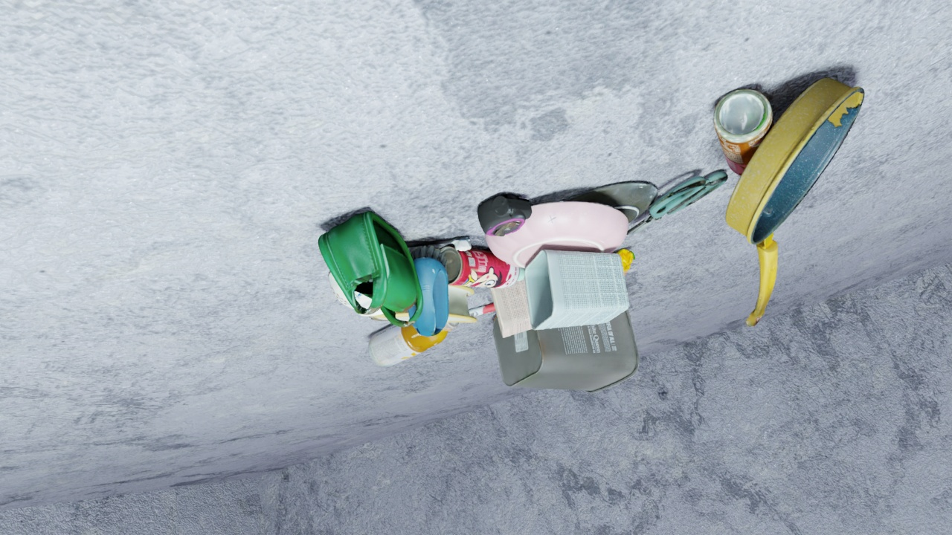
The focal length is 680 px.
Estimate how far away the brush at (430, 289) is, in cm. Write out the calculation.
Edge pixels: (430, 246), (432, 335)
Physical span across the view ≈ 11.6 cm
Apparent span = sqrt((432 - 430)^2 + (335 - 246)^2) = 89 px
Depth = focal length * physical span / apparent span = 680 * 11.6 / 89 = 88.6 cm
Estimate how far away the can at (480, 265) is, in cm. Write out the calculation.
Edge pixels: (443, 265), (519, 270)
Physical span across the view ≈ 10.8 cm
Apparent span = sqrt((519 - 443)^2 + (270 - 265)^2) = 76 px
Depth = focal length * physical span / apparent span = 680 * 10.8 / 76 = 96.6 cm
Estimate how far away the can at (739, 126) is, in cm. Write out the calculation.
Edge pixels: (741, 88), (740, 174)
Physical span across the view ≈ 9.6 cm
Apparent span = sqrt((741 - 740)^2 + (174 - 88)^2) = 86 px
Depth = focal length * physical span / apparent span = 680 * 9.6 / 86 = 75.9 cm
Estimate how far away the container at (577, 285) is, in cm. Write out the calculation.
Edge pixels: (526, 289), (627, 289)
Physical span across the view ≈ 13.3 cm
Apparent span = 627 - 526 = 101 px
Depth = focal length * physical span / apparent span = 680 * 13.3 / 101 = 89.5 cm
